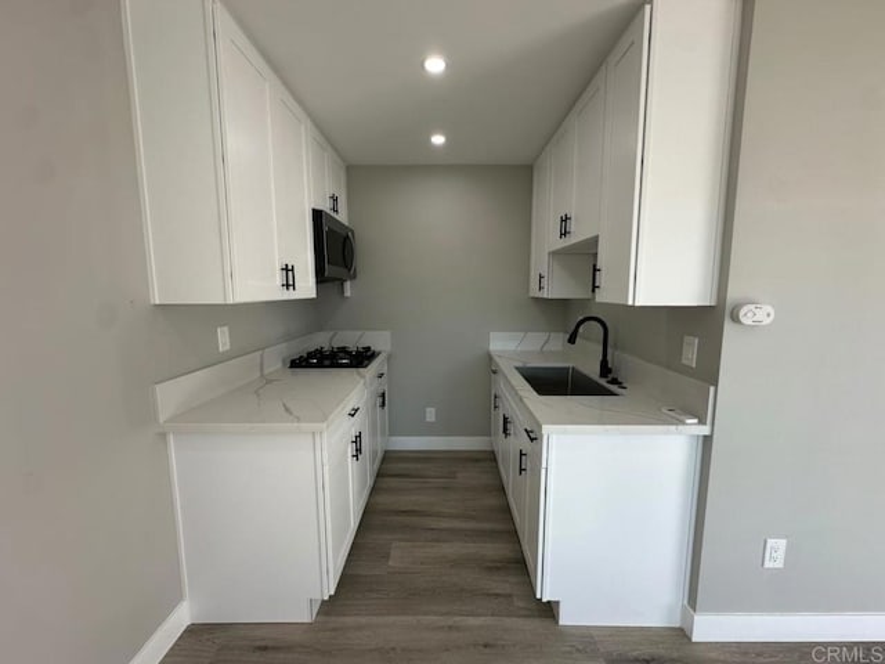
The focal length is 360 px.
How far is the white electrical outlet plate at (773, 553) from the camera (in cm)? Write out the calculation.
Edge pixels: (774, 537), (774, 569)
True size ≈ 12.7 cm
Apparent size = 569 - 537 = 32 px
Distance from the camera = focal length * true size / apparent size = 360 * 12.7 / 32 = 142.9 cm
